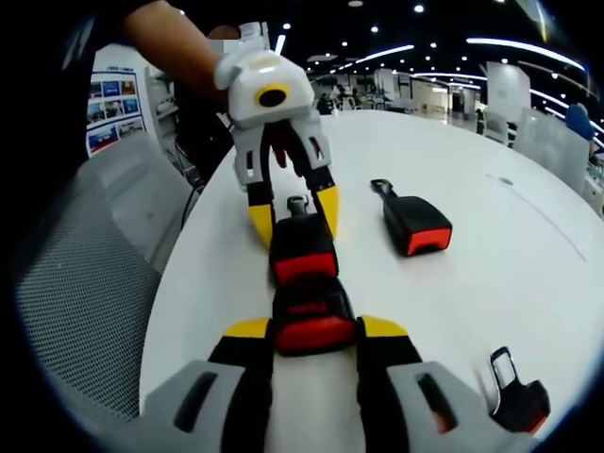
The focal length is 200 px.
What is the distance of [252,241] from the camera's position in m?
0.212

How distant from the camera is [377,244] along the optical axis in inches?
7.16

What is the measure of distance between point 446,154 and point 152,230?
0.623 metres

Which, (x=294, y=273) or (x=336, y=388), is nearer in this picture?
(x=336, y=388)

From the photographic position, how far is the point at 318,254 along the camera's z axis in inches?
5.41

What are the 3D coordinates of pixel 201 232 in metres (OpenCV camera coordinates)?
(-0.145, 0.001, 0.243)

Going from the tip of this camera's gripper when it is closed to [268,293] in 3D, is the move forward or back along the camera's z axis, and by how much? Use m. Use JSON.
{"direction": "forward", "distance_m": 0.029}

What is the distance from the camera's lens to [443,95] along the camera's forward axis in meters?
3.686

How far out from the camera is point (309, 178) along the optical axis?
184 mm

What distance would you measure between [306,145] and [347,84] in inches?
251.22

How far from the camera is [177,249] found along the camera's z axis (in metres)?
0.220

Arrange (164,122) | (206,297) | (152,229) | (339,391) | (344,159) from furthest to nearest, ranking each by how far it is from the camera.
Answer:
(164,122) > (344,159) > (152,229) > (206,297) > (339,391)

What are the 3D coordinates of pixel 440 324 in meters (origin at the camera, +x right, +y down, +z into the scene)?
(0.093, 0.065, 0.108)

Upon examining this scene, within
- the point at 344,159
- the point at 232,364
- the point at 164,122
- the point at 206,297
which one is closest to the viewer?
the point at 232,364

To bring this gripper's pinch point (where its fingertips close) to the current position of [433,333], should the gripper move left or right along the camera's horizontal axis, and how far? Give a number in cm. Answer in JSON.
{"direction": "right", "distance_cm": 8.1}

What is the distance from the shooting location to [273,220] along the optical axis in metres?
0.185

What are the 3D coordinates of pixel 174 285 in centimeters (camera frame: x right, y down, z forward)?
(-14.2, 5.7, 17.1)

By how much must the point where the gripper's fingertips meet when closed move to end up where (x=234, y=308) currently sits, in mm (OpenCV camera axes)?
(-64, 0, 20)

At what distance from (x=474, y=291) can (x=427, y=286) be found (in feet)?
0.151

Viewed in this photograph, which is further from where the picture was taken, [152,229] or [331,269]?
[152,229]

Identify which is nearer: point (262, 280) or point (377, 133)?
point (262, 280)

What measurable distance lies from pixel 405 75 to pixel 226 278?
21.704ft

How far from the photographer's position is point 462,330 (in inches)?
3.84

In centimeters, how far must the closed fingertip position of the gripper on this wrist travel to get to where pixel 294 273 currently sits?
3.8

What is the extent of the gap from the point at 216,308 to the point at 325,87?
6.472 metres

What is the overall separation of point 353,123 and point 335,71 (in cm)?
585.0

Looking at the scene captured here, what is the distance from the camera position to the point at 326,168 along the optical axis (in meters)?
0.184
